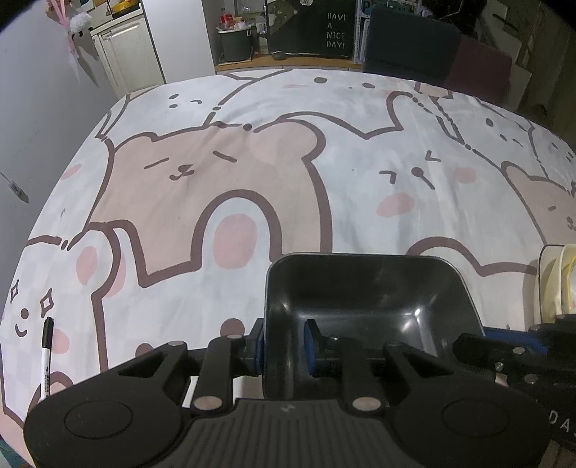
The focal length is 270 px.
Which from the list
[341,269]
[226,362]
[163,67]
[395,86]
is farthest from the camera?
[163,67]

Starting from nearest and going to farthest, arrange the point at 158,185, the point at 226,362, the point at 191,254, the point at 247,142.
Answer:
the point at 226,362 → the point at 191,254 → the point at 158,185 → the point at 247,142

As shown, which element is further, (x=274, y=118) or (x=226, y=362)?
(x=274, y=118)

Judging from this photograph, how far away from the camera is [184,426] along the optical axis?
51 mm

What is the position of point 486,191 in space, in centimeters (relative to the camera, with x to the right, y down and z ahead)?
(26.6, -9.6, 28.0)

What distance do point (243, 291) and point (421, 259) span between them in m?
0.145

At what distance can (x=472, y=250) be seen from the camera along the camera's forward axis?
24.0cm

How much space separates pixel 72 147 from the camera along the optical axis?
0.594 meters

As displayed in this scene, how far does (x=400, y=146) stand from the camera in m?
0.314

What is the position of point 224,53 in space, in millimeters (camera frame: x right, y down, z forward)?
(-469, -1559, 1513)

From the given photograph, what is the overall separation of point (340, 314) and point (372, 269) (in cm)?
4.2

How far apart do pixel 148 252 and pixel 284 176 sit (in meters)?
0.167

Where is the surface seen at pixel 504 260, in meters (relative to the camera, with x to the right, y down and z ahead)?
(0.246, -0.003, 0.233)

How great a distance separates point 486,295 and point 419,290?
0.343ft

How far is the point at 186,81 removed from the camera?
0.440 m

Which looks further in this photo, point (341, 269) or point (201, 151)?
point (201, 151)

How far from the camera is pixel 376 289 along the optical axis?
0.185 meters

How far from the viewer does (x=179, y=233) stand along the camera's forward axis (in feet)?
0.848

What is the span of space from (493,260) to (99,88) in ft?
3.888

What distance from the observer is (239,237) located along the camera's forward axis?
0.254 metres

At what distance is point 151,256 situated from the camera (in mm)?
247

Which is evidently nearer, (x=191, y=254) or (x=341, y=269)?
(x=341, y=269)

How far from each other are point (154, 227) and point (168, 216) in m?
0.019
